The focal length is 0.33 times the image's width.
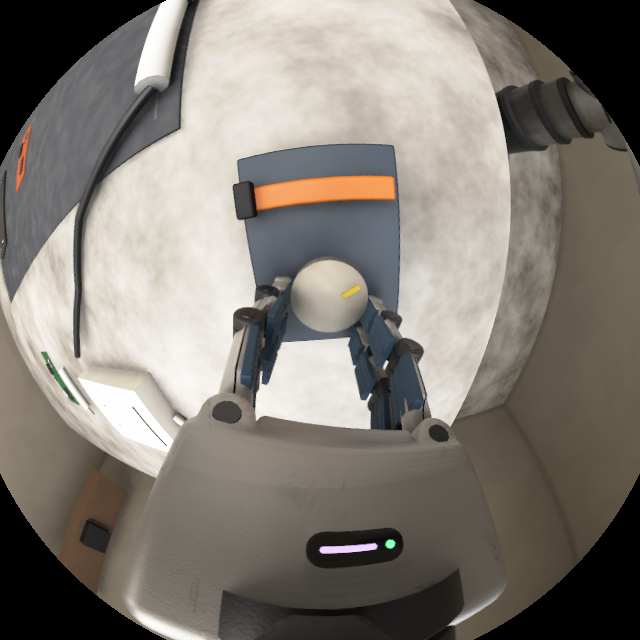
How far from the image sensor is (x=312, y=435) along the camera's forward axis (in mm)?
50

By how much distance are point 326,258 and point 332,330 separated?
52 mm

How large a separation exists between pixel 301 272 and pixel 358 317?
0.051 m

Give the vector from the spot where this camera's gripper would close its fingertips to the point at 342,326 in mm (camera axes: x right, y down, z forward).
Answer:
(14, 0, 2)

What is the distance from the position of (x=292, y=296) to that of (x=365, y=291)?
0.050 meters

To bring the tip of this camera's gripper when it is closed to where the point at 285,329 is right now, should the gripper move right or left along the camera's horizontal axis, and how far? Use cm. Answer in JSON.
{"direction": "left", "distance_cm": 3.0}

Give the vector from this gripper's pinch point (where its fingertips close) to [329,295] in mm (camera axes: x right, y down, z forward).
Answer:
(4, -20, -13)

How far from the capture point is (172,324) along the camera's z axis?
0.738ft

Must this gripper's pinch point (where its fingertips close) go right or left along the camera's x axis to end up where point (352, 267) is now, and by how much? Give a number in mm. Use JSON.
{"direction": "right", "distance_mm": 19}

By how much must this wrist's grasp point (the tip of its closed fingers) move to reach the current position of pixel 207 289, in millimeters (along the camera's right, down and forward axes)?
(-122, -37, 55)

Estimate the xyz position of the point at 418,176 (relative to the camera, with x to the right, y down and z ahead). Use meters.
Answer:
(0.090, -0.131, 0.150)

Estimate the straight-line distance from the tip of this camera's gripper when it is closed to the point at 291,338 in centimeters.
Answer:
4.0

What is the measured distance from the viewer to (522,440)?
1.060 metres

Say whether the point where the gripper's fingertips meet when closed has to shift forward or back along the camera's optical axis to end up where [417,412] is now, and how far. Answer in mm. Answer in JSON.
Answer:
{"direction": "back", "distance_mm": 81}

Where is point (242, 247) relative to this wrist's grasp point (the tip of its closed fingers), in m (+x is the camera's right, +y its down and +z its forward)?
(-0.075, -0.073, 0.036)

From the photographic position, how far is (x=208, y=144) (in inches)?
5.27

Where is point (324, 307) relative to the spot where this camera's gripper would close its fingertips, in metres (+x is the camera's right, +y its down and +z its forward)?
(0.001, -0.013, -0.009)

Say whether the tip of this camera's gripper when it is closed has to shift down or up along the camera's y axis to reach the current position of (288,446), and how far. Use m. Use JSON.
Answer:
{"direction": "down", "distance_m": 0.024}

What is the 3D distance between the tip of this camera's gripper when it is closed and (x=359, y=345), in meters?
0.029

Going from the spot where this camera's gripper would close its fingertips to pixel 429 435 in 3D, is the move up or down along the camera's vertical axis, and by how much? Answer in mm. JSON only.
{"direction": "down", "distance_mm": 30}
